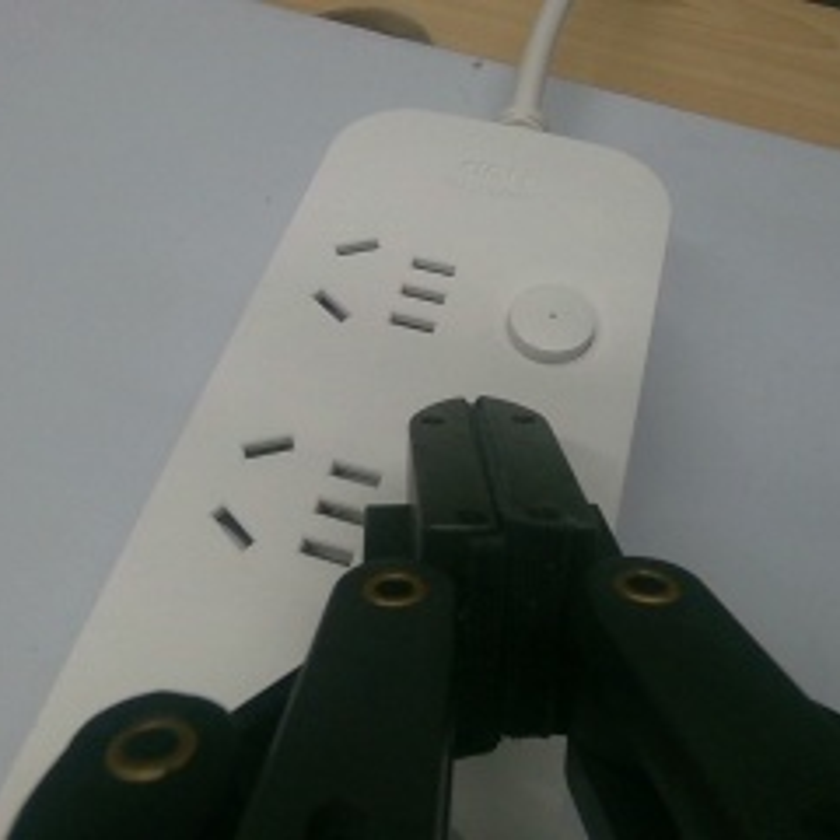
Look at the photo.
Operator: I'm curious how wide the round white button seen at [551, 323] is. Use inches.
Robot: 0.5 inches
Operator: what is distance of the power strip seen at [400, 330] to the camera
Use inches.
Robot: 4.9 inches
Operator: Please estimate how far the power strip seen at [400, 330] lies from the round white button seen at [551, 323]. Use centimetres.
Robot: 2.4 centimetres
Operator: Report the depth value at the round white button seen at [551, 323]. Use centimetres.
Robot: 12.2 centimetres
